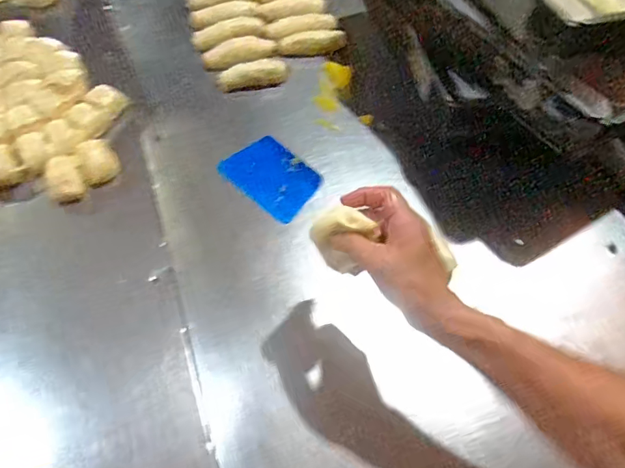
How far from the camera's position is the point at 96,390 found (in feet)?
1.709

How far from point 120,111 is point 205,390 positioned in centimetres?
41.6

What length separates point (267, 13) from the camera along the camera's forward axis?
2.635ft

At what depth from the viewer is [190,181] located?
65.6cm

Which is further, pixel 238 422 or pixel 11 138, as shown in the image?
pixel 11 138

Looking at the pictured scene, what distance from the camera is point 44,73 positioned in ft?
2.361

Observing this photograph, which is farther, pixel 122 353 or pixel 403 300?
pixel 122 353

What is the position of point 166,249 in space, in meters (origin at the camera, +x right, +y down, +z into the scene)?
(-0.182, 0.020, 0.609)

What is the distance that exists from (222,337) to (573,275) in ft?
1.390

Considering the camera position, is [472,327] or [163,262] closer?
[472,327]

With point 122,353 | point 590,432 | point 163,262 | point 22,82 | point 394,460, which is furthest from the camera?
point 22,82

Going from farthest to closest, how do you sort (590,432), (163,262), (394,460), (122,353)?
(163,262) > (122,353) > (394,460) > (590,432)

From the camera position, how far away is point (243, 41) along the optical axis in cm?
76.7

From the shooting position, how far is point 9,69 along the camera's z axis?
712mm

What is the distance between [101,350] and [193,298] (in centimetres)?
11.5

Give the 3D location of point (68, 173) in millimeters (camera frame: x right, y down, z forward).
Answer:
(-304, -75, 608)

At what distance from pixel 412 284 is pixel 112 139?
0.490 m

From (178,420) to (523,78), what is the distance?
0.522m

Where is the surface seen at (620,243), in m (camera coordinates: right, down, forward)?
(0.392, 0.012, 0.620)

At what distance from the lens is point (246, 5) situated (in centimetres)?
80.9

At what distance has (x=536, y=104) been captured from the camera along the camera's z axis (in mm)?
540

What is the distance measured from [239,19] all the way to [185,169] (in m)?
0.296

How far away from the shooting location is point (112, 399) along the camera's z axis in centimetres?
51.2
